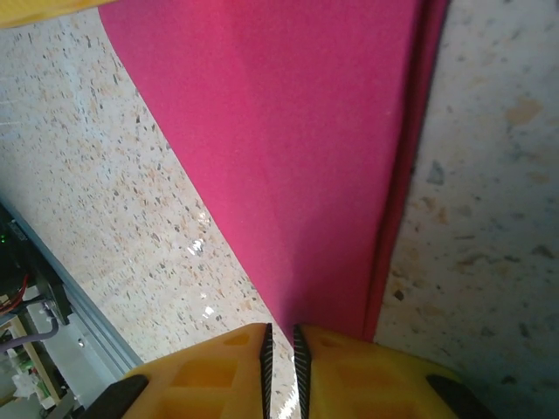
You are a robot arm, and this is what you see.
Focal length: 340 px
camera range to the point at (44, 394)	216 centimetres
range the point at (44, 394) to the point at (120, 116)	278 centimetres
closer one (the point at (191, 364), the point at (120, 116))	the point at (191, 364)
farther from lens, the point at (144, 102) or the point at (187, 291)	the point at (187, 291)
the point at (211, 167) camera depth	9 centimetres
